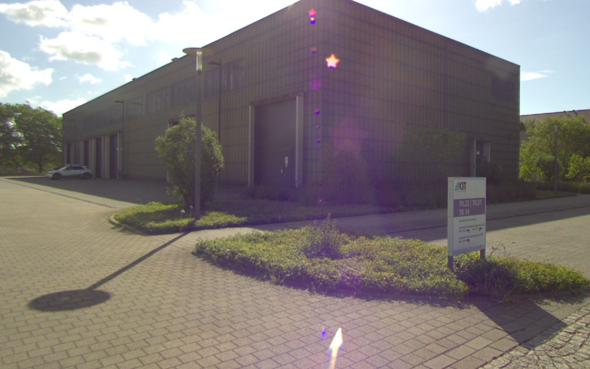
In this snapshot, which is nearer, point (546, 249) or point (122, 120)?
point (546, 249)

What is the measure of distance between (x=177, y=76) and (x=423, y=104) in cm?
2061

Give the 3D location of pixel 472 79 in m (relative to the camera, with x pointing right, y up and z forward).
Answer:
(13.16, 7.46, 30.92)

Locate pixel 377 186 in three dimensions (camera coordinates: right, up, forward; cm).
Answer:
(370, -8, 1912)

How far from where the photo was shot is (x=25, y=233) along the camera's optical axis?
364 inches

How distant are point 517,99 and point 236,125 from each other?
23.8 metres

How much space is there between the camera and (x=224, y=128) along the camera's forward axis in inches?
1186

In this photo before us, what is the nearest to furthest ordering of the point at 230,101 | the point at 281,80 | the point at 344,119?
the point at 344,119
the point at 281,80
the point at 230,101

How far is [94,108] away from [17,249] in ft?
181

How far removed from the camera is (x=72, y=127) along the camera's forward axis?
6765cm

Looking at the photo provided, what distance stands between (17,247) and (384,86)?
20993mm

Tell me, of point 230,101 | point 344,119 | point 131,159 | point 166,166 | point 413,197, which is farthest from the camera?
point 131,159

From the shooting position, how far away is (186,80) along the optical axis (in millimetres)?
34708

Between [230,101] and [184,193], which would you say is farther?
[230,101]

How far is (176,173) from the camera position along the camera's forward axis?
13.6m

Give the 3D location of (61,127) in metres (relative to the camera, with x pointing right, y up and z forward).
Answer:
(-39.06, 9.26, 74.02)

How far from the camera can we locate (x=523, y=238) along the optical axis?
919 cm

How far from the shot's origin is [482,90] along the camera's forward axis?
31.3 m

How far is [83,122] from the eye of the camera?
61.8m

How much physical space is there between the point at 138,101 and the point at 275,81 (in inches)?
933

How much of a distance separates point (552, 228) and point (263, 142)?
729 inches

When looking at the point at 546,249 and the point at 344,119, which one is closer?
the point at 546,249

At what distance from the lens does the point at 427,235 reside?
9.37m
